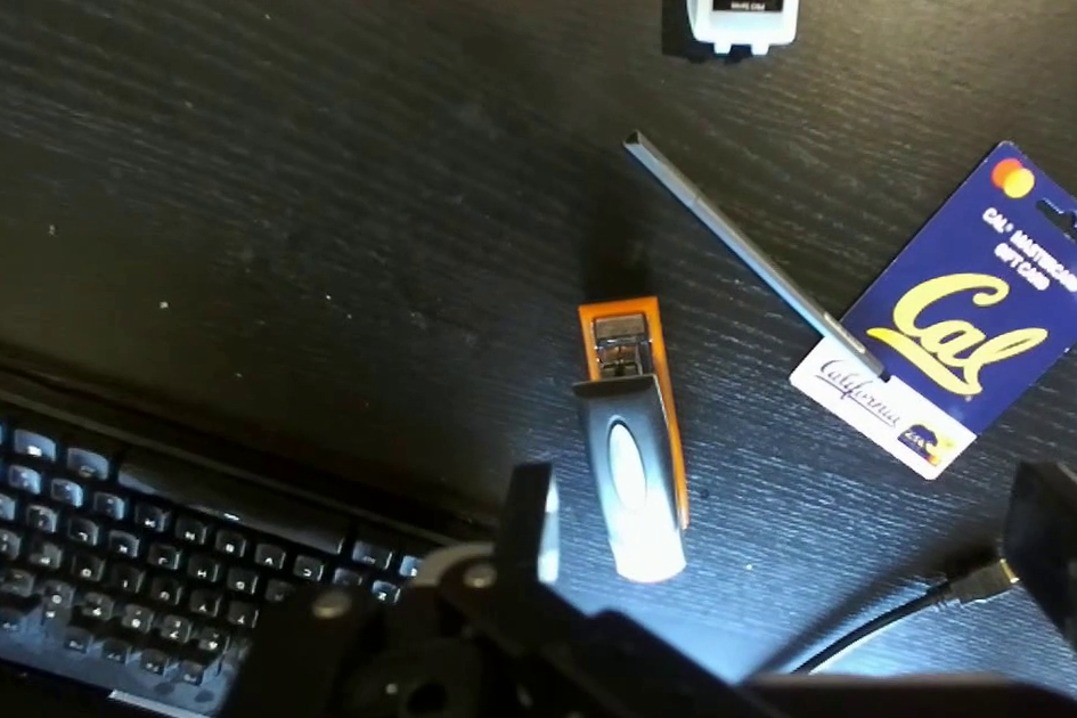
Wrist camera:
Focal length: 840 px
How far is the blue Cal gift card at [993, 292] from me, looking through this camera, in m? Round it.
0.37 metres

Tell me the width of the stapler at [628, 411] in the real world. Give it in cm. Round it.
4 centimetres

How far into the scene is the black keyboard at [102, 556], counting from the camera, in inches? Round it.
16 inches

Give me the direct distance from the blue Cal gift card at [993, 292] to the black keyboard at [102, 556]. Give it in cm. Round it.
43 centimetres

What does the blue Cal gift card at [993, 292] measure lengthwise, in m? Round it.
0.13 metres

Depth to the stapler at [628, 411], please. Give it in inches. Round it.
12 inches

